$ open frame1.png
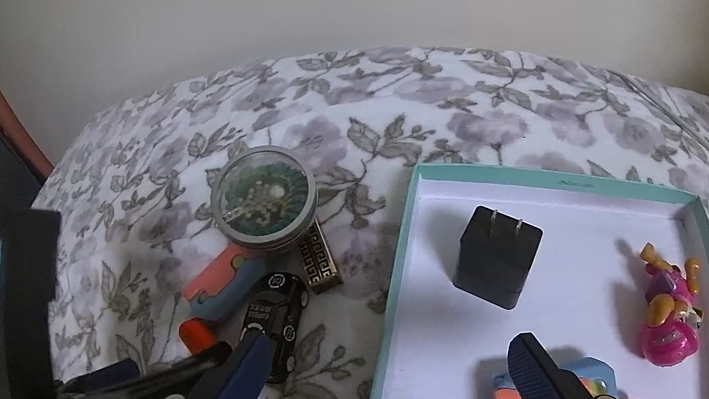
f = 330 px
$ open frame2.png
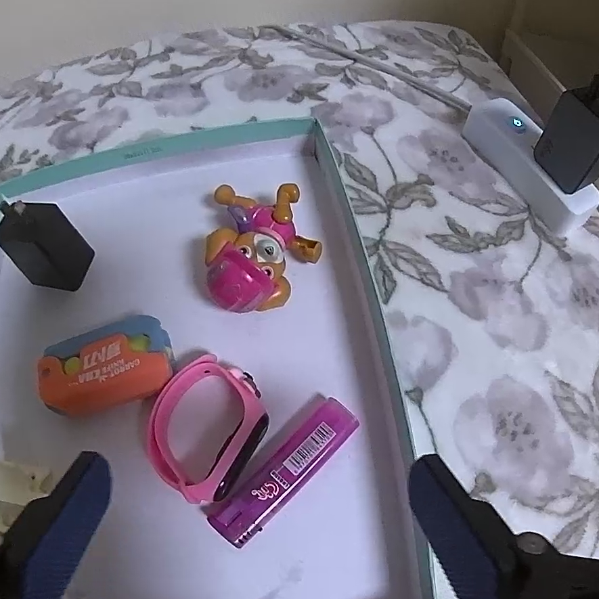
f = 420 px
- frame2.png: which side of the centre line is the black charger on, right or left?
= left
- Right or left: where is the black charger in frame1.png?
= right
